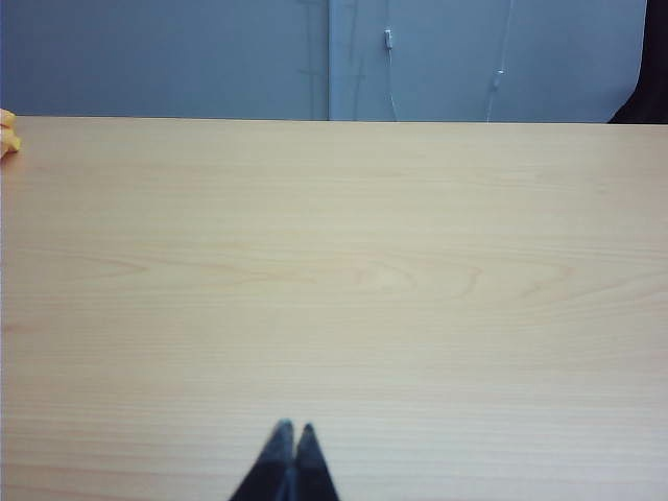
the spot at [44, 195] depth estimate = 50.0 cm
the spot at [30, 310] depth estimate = 34.5 cm
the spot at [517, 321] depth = 34.0 cm
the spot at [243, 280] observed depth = 37.9 cm
